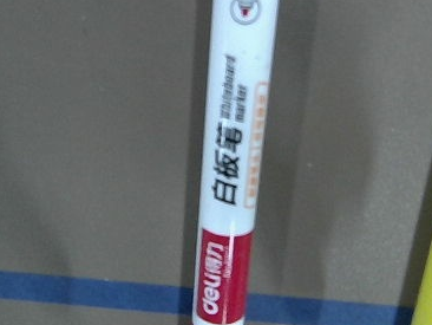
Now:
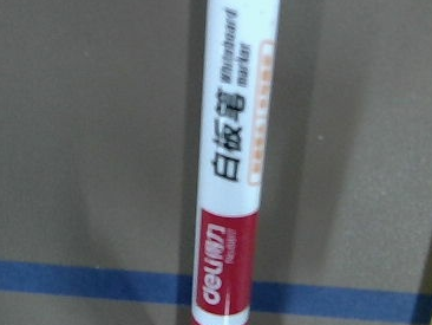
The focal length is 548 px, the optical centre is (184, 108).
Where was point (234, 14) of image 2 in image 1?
[233, 60]
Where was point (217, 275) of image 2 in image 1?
[216, 288]
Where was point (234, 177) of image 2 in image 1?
[232, 201]
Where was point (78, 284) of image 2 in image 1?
[89, 295]
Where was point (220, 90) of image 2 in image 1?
[220, 124]
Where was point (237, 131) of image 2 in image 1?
[235, 161]
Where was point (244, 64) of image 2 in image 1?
[242, 102]
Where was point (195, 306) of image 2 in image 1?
[195, 316]
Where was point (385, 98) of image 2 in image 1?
[367, 131]
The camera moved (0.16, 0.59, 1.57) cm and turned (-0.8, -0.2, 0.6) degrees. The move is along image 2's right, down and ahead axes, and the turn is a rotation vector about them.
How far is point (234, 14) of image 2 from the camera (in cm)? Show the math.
Same point in image 1: (233, 60)
Lens distortion: small
Without the rotation = (233, 60) rotated by (0.8, 0.2, -0.6) degrees = (234, 52)
Parallax in y = 52 - 14 = 38 px
Pixels from centre = 52 - 108 = -56 px
Depth = (focal length * move down - pixels from centre * move ahead) / parallax = (548 * 0.59 - (-56) * 1.57) / 38 = (323.32 - (-87.92)) / 38 = 411.24 / 38 = 10.8 cm
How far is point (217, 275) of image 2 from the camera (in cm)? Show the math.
Same point in image 1: (216, 288)
Lens distortion: small
Without the rotation = (216, 288) rotated by (0.8, 0.2, -0.6) degrees = (220, 279)
Parallax in y = 279 - 275 = 4 px, too small to triangulate
Depth by eye ~ 13.2 cm
